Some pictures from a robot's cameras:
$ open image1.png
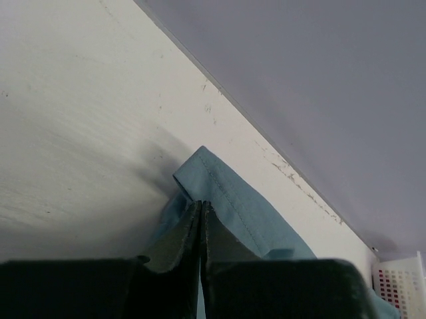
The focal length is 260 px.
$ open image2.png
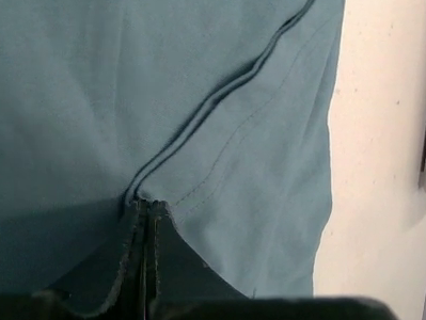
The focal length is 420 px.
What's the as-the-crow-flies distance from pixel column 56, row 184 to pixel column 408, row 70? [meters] 0.395m
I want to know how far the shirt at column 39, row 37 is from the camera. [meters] 0.111m
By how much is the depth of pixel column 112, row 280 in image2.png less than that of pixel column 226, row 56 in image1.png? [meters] 0.140m
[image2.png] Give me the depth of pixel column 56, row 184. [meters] 0.125m
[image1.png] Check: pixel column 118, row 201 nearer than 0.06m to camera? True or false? false
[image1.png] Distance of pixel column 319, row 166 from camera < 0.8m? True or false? true
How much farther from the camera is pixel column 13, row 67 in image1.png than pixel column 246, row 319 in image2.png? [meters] 0.074m
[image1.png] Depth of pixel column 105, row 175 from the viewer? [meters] 0.133m
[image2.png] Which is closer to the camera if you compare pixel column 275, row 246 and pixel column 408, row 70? pixel column 275, row 246
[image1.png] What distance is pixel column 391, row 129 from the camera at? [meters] 0.271m
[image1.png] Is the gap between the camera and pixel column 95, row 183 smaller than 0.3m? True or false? true
